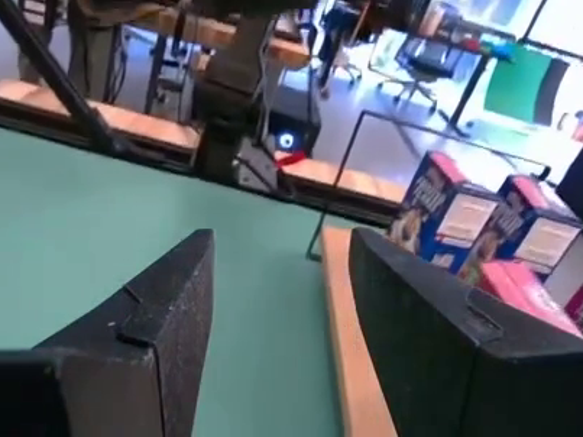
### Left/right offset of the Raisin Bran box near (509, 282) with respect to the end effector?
Right by 0.148 m.

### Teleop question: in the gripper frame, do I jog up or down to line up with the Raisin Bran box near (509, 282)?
Down.

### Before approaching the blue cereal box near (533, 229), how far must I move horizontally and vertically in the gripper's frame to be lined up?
Right by 0.229 m, then down by 0.129 m.

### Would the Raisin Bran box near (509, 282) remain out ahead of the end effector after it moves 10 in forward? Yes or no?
No.

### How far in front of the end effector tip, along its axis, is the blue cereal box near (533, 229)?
0.259 m.

